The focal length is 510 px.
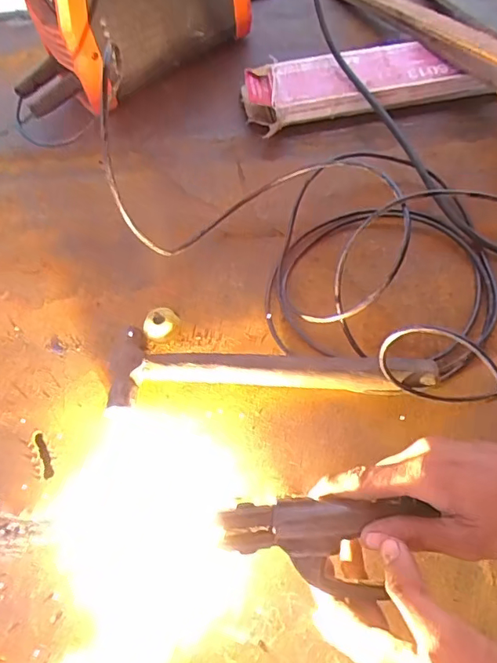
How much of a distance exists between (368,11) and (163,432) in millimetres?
607

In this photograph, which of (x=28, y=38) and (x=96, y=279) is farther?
(x=28, y=38)

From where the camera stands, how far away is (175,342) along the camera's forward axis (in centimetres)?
49.7

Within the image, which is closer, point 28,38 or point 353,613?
point 353,613

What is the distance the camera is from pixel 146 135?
2.009 ft

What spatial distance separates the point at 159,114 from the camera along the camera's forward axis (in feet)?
2.046

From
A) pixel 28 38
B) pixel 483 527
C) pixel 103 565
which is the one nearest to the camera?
pixel 483 527

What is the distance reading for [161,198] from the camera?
57.5cm

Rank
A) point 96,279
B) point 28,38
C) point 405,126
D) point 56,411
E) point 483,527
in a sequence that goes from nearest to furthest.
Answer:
point 483,527, point 56,411, point 96,279, point 405,126, point 28,38

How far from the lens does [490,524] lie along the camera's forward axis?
298 millimetres

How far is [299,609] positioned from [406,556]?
0.140 m

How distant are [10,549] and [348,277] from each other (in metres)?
0.389

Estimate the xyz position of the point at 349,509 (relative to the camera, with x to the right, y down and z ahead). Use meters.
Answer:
(0.066, 0.116, 0.335)

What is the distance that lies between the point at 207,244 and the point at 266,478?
253 mm

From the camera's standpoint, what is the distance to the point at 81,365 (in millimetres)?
490

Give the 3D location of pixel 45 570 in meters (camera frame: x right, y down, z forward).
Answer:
(-0.160, 0.189, 0.403)

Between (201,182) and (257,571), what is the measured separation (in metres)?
0.408

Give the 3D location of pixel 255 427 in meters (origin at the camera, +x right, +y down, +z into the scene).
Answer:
(0.007, 0.085, 0.452)

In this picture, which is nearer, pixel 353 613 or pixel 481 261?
pixel 353 613

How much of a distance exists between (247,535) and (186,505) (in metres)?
0.113

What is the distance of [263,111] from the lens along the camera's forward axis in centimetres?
59.5

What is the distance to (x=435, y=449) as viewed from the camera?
0.321m

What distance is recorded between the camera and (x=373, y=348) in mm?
488
